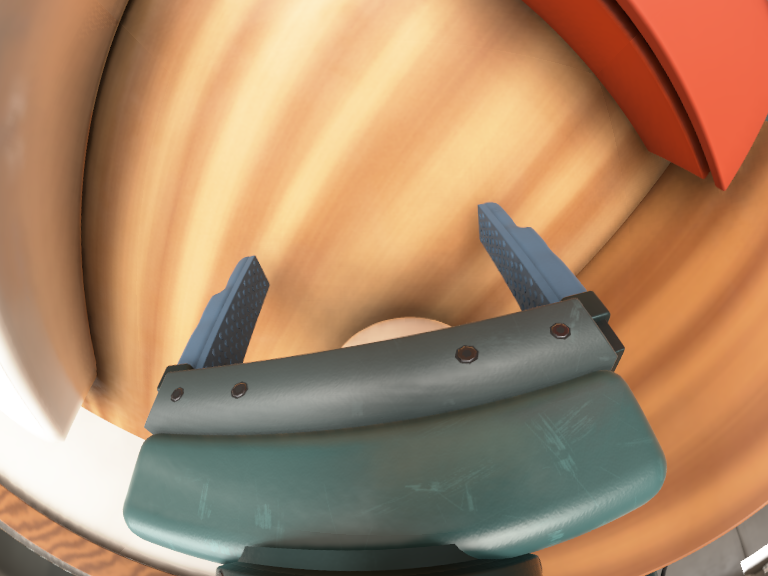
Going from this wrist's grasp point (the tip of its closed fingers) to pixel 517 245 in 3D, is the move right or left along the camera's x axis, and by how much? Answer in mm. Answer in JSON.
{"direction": "right", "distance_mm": 57}

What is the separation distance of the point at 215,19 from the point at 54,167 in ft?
0.376

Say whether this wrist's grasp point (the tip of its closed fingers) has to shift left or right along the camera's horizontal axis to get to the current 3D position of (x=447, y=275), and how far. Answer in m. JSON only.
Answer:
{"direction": "right", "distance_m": 0.047}

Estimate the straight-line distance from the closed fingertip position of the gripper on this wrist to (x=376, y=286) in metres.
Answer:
0.045

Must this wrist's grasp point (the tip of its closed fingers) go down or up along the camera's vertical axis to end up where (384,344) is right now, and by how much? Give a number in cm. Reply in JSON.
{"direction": "down", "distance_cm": 3.3}

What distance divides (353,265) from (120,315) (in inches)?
7.96

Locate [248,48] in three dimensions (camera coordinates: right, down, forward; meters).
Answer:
(-0.062, -0.109, 0.105)

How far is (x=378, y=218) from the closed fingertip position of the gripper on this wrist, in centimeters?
2.2

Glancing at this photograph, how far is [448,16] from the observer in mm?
102

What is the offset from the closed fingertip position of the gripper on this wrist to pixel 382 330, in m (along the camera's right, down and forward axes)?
(0.008, 0.044, 0.021)

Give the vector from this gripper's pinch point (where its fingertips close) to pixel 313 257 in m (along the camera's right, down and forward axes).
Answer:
(-0.032, 0.003, 0.025)

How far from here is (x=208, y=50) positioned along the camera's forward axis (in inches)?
4.02

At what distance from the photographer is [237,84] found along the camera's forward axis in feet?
0.379

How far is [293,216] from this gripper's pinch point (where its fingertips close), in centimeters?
4.4

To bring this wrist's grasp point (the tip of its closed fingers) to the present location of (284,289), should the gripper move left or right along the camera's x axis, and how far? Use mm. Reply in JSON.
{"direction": "left", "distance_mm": 53}

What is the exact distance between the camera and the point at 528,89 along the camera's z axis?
0.123 meters

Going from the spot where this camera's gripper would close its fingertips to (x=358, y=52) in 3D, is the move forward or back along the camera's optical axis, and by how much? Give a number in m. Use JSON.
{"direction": "back", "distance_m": 0.039}

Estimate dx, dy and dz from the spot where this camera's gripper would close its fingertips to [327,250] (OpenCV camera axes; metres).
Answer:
(-0.023, 0.000, 0.023)

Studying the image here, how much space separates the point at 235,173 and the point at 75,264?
153 millimetres

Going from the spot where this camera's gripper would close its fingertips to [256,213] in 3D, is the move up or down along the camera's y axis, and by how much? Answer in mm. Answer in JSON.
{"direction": "up", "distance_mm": 20}
